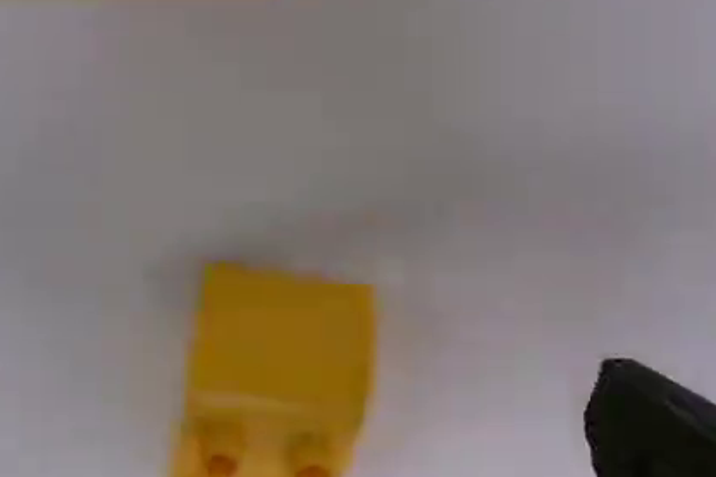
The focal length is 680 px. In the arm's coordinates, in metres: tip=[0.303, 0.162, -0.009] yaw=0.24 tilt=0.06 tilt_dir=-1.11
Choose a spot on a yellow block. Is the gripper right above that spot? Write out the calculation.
Yellow block: pixel (276, 377)
Going straight down, the gripper lands at: (271, 302)
Error right in the picture ≈ 0.001 m
Error up in the picture ≈ -0.008 m
Picture right, in the arm's axes = (cos(yaw), sin(yaw)) = (cos(0.24), sin(0.24)) = (0.971, 0.238)
Picture up, in the arm's axes = (-sin(yaw), cos(yaw)) = (-0.238, 0.971)
Move = error right × picture right + error up × picture up = 0.001 × (0.971, 0.238) + (-0.008) × (-0.238, 0.971) = (0.003, -0.008) m
New position = tip + move = (0.303, 0.162) + (0.003, -0.008) = (0.306, 0.154) m
Length of the move = √(0.003² + (-0.008)²) = 0.009 m
Lined up (within 0.02 m)? 0.009 < 0.02, so yes
